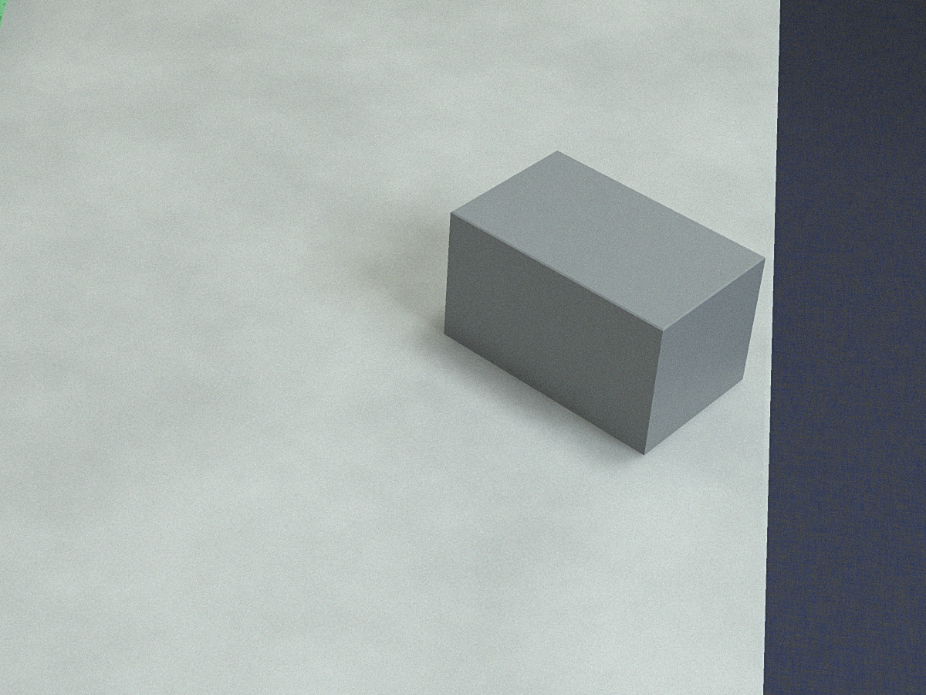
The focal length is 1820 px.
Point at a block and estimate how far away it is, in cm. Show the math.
Location: (601, 298)
Edge pixels: (449, 225), (742, 376)
Size in the image = √((742 − 449)² + (376 − 225)²) = 330 px
True size ≈ 10.7 cm
Distance = focal length × true size / size in the image = 1820 × 10.7 / 330 = 59.0 cm
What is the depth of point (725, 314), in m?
0.560
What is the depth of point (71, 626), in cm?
49.7
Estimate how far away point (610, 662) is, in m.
0.496
